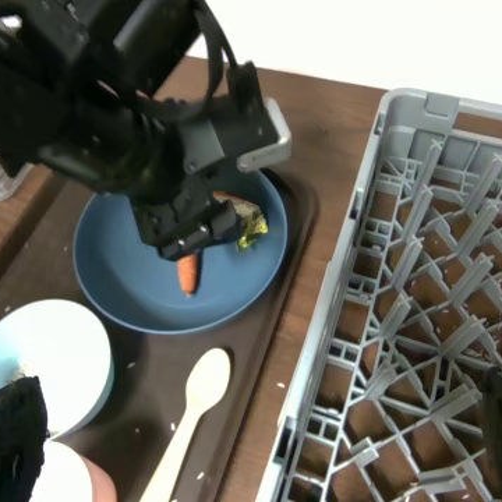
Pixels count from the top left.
Input: How far does the TCP still need to travel forward to reach the level of the dark-blue plate seen at (126,278)?
Output: The dark-blue plate seen at (126,278) lies ahead of the gripper tips, along the gripper axis, by 325 millimeters.
Input: Along the tool's pointing axis, how far past the tip is the carrot seen at (188,274)?
Output: The axial distance from the jaws to the carrot seen at (188,274) is 310 millimeters.
Input: What's the lateral misalignment of the dark-blue plate seen at (126,278) relative to the jaws?
Output: The side offset from the fingertips to the dark-blue plate seen at (126,278) works out to 129 millimeters left.
